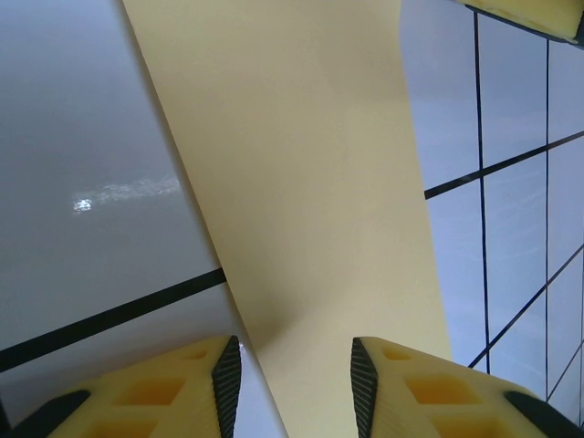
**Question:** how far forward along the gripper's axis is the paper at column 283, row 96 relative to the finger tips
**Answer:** 0.036 metres.

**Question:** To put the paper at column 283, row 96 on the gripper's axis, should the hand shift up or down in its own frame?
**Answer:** Up.

